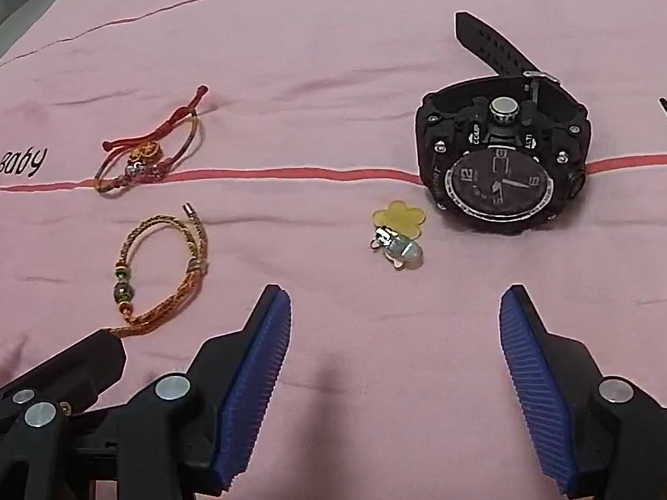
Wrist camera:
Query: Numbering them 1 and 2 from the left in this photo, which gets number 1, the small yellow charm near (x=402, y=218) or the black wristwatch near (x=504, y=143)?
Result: The small yellow charm.
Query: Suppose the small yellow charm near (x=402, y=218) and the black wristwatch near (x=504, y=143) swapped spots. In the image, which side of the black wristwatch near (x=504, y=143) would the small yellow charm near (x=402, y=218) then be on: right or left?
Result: Right.
